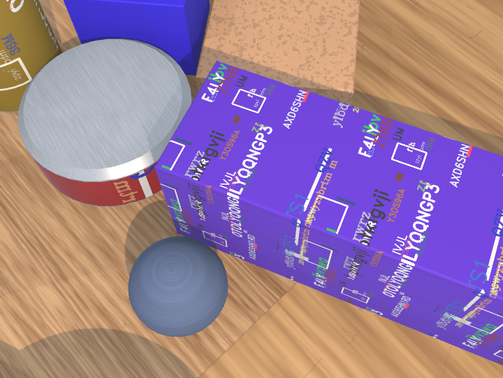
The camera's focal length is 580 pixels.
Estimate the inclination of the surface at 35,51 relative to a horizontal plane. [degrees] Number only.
90
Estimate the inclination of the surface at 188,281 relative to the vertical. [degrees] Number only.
67
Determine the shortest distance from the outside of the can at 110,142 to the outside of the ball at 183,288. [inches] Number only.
1.3
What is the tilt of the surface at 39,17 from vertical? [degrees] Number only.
0
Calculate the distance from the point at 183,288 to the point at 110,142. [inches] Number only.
3.2
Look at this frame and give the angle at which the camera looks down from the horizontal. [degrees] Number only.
62
